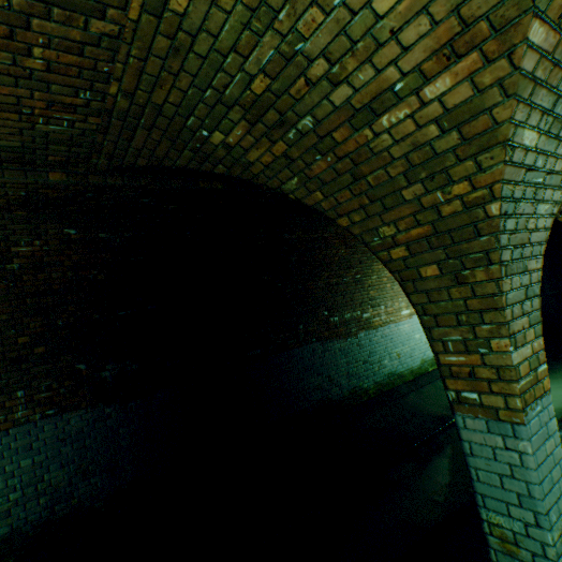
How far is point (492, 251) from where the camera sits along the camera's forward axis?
6.82 ft

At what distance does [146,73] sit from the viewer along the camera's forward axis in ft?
6.76

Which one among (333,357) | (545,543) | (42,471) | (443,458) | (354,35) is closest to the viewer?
(354,35)

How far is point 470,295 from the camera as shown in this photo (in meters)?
2.27

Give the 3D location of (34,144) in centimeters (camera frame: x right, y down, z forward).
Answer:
(-188, -105, 257)

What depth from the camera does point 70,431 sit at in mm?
4891

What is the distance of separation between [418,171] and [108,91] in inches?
79.8

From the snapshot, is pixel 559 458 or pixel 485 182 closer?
pixel 485 182

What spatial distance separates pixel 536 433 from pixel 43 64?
370 cm

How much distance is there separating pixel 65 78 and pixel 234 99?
100 centimetres

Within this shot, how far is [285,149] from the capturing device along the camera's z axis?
96.2 inches

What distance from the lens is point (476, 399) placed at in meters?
2.39

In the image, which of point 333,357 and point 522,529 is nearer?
point 522,529

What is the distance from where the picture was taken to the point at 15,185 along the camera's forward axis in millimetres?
2889

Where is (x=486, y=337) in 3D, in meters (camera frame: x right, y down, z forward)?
(1.33, 0.36, 2.26)

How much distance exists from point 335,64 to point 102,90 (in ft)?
4.83

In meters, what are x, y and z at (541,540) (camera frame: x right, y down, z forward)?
(1.62, 1.62, 2.19)

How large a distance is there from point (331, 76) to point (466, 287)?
1537 millimetres

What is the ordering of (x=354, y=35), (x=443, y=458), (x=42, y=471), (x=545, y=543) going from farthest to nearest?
1. (x=443, y=458)
2. (x=42, y=471)
3. (x=545, y=543)
4. (x=354, y=35)

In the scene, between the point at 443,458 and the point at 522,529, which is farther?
the point at 443,458

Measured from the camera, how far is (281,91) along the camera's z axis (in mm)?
2057

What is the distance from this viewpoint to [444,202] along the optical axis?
212cm

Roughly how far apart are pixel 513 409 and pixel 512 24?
2083 mm
